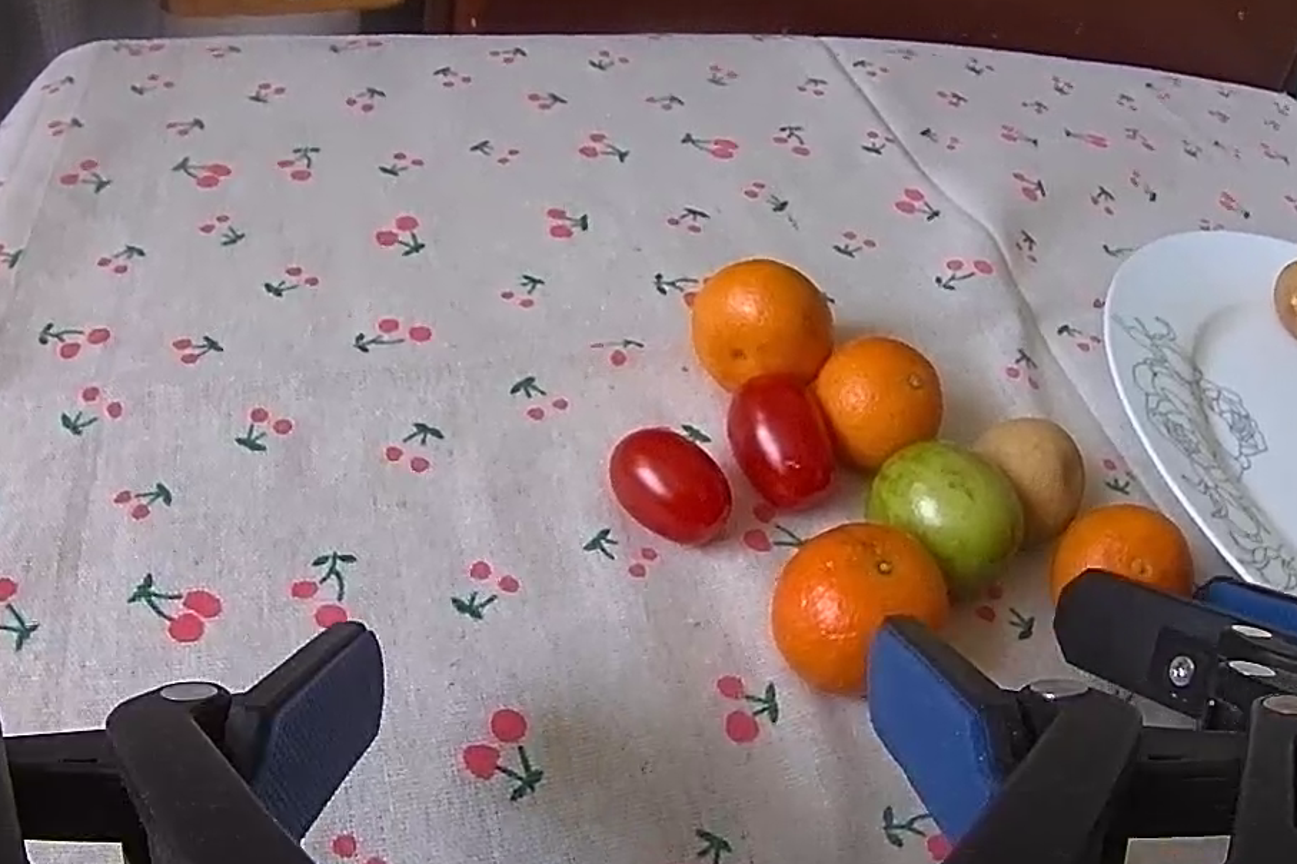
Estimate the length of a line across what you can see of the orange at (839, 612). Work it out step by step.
Physical size ≈ 3.2 cm
Endpoints: (784, 656), (922, 547)
Size in the image = √((922 − 784)² + (656 − 547)²) = 176 px
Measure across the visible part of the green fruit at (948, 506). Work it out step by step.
Physical size ≈ 3.0 cm
Endpoints: (890, 458), (1006, 555)
Size in the image = √((1006 − 890)² + (555 − 458)²) = 151 px
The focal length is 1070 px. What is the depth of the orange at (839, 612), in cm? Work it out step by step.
Distance from the camera = focal length × physical size / size in the image = 1070 × 3.2 / 176 = 19.5 cm
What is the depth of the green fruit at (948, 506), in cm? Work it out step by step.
Distance from the camera = focal length × physical size / size in the image = 1070 × 3.0 / 151 = 21.3 cm
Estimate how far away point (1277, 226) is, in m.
0.364
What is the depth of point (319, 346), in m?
0.242
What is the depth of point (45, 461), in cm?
20.4
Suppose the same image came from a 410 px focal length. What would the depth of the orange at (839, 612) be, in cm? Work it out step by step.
Distance from the camera = focal length × physical size / size in the image = 410 × 3.2 / 176 = 7.5 cm
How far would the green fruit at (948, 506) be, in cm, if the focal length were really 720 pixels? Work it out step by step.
Distance from the camera = focal length × physical size / size in the image = 720 × 3.0 / 151 = 14.3 cm
